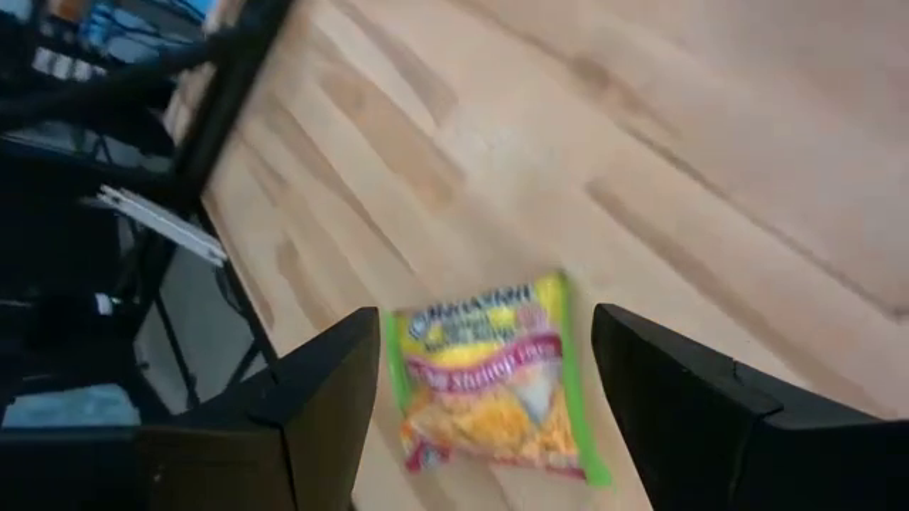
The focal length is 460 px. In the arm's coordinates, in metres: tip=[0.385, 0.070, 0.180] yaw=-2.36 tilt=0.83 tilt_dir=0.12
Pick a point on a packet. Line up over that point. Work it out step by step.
Packet: at (489, 386)
Where the gripper would land: (696, 315)
Error right in the picture ≈ -0.097 m
Error up in the picture ≈ -0.041 m
Picture right, in the arm's axes = (cos(yaw), sin(yaw)) = (cos(-2.36), sin(-2.36)) = (-0.710, -0.704)
Picture up, in the arm's axes = (-sin(yaw), cos(yaw)) = (0.704, -0.710)
Move = error right · picture right + error up · picture up = -0.097 · (-0.710, -0.704) + (-0.041) · (0.704, -0.710) = (0.040, 0.097) m
New position = tip + move = (0.385, 0.070) + (0.040, 0.097) = (0.425, 0.167) m
Length of the move = √(0.040² + 0.097²) = 0.105 m
Lined up already (within 0.02 m)? 0.105 ≥ 0.02, so no
